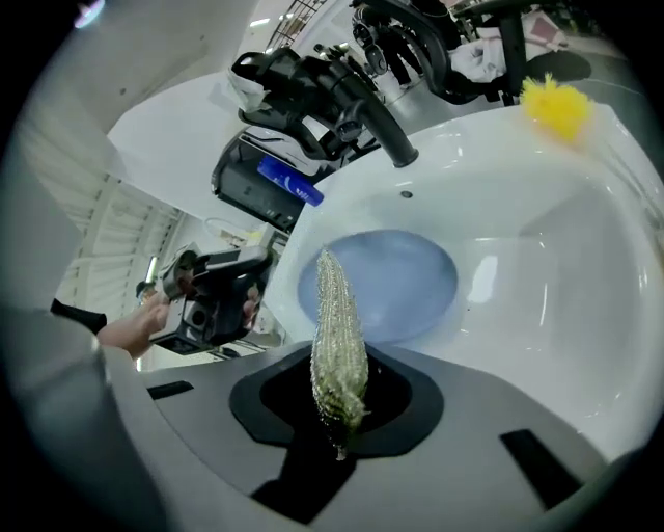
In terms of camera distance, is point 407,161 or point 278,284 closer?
point 407,161

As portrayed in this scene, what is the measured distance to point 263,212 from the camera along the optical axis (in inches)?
55.70

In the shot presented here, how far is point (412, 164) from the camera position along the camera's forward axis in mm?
210

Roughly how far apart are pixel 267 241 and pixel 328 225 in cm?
59.5

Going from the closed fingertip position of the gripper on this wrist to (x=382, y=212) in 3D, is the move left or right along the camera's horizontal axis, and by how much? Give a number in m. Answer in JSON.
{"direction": "right", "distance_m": 0.078}

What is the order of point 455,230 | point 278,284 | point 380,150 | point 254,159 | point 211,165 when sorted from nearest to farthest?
point 455,230
point 380,150
point 278,284
point 254,159
point 211,165

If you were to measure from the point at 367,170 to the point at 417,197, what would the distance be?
14.2 cm

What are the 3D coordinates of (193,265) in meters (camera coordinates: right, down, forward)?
(-0.191, 0.000, 0.161)

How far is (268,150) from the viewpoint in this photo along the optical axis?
1079mm

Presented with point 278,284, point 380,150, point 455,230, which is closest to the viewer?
point 455,230

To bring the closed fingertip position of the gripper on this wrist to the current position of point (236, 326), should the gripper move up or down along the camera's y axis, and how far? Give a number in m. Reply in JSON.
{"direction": "down", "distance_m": 0.025}

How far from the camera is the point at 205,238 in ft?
10.130

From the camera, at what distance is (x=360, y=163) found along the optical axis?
313 mm

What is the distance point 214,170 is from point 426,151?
1.445 metres

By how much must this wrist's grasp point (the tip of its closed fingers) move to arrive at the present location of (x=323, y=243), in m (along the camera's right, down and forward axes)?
(-0.030, -0.101, 0.239)

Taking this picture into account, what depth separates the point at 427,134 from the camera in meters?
0.191

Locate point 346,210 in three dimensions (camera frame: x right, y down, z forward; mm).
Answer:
(13, -115, 320)

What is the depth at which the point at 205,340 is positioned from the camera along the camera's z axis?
15.0cm

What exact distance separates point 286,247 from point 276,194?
98.6 cm

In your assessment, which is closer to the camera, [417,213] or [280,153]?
[417,213]

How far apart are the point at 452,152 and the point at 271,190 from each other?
1.318 m

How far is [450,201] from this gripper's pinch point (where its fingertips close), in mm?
202

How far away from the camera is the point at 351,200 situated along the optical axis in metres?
0.313

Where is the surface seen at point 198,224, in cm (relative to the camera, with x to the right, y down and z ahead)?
(-344.5, -98.4, 300.8)

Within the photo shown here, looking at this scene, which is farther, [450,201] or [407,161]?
[407,161]

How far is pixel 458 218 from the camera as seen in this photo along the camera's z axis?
15.1 cm

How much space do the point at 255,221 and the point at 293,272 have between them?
144.5cm
